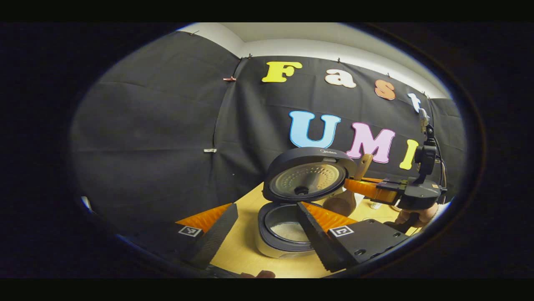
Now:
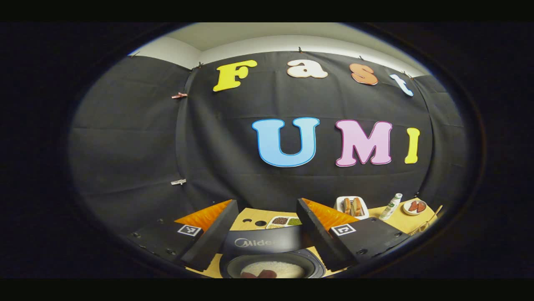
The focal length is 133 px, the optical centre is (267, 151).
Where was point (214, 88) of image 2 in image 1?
[263, 79]
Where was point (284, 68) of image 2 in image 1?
[323, 75]
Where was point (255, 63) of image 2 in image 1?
[300, 66]
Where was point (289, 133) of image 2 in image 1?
[316, 124]
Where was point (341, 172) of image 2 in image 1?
[348, 162]
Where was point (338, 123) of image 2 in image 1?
[354, 124]
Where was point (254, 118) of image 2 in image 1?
[292, 108]
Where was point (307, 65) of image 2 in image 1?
[341, 75]
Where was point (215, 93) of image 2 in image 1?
[263, 83]
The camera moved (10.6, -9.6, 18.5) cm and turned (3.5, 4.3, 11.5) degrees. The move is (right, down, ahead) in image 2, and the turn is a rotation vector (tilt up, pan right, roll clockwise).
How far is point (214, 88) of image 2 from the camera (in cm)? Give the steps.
In image 1: (263, 79)
Lens distortion: too large to triangulate
Depth ≈ 68.5 cm
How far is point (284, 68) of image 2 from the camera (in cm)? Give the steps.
In image 1: (323, 75)
Lens distortion: too large to triangulate
Depth ≈ 60.9 cm
